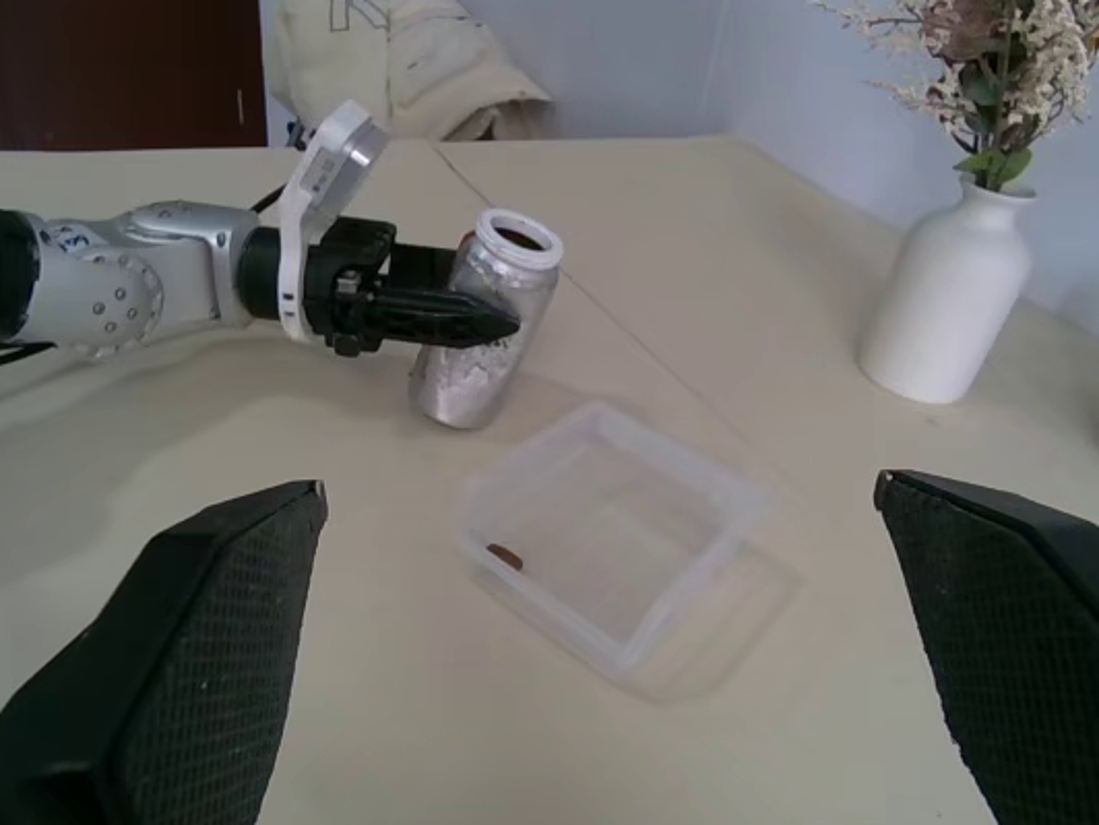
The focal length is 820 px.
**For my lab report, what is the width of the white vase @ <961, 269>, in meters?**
0.076 meters

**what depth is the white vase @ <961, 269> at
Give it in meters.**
0.515 meters

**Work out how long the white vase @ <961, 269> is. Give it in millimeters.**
139 millimeters

